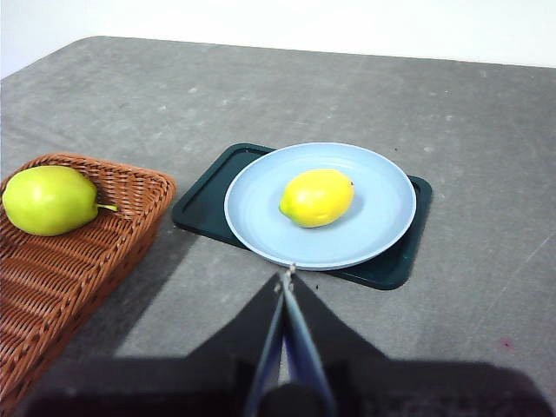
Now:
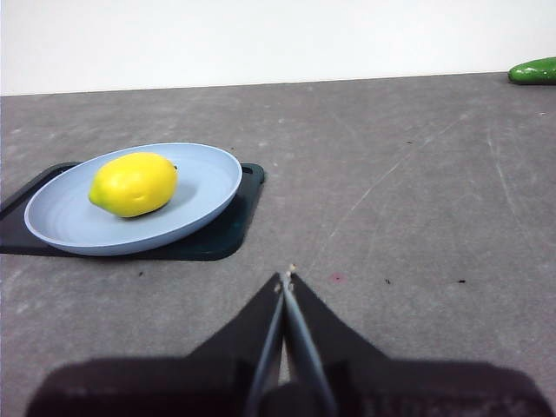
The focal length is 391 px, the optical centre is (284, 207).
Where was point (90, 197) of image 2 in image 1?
[281, 208]
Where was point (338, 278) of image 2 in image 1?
[507, 345]
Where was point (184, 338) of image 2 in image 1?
hidden
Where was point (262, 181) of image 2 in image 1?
[429, 201]
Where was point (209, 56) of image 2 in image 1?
[377, 23]
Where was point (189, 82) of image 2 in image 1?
[350, 49]
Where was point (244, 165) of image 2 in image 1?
[411, 178]
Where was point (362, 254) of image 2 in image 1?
[535, 322]
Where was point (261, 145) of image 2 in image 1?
[427, 150]
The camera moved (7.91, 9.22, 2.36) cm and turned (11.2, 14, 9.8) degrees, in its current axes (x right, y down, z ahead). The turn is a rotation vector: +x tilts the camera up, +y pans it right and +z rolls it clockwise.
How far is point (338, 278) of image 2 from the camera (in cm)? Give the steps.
In image 1: (507, 345)
Lens distortion: small
Corrected for the turn = (507, 345) rotated by (-11.2, -14, -9.8) degrees = (431, 385)
Parallax in y = 385 − 278 = 107 px
Pixels from centre = 385 − 207 = 178 px
Depth = (focal length × move down − pixels from centre × move ahead) / parallax = (391 × 9.22 − 178 × 2.36) / 107 = (3605.02 − 420.08) / 107 = 3184.94 / 107 = 29.8 cm
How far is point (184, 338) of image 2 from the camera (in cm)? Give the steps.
In image 1: hidden, so can't triangulate
Estimated depth ≈ 26.5 cm
